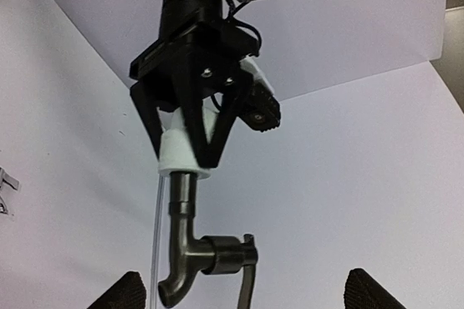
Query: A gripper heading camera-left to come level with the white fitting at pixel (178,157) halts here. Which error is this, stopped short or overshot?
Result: stopped short
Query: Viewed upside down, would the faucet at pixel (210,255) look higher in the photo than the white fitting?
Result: yes
